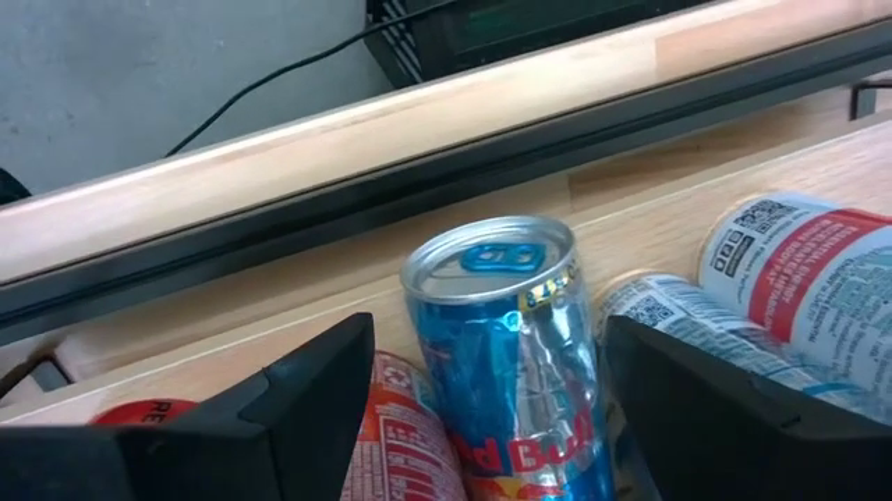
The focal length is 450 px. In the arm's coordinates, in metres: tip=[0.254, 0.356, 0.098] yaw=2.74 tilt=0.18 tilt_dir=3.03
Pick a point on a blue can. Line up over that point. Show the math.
Blue can: pixel (509, 363)
Spot straight below the gripper: (485, 322)
Gap right in the picture: about 0.007 m
Gap up in the picture: about -0.012 m
Picture right, in the arm's axes = (cos(yaw), sin(yaw)) = (cos(2.74), sin(2.74)) = (-0.920, 0.391)
Picture up, in the arm's axes = (-sin(yaw), cos(yaw)) = (-0.391, -0.920)
Move = gap right * picture right + gap up * picture up = 0.007 * (-0.920, 0.391) + (-0.012) * (-0.391, -0.920) = (-0.002, 0.014) m
New position = tip + move = (0.254, 0.356) + (-0.002, 0.014) = (0.252, 0.370) m
Length of the move = sqrt((-0.002)^2 + 0.014^2) = 0.014 m
Lined up before moving (within 0.02 m)? 0.014 < 0.02, so yes
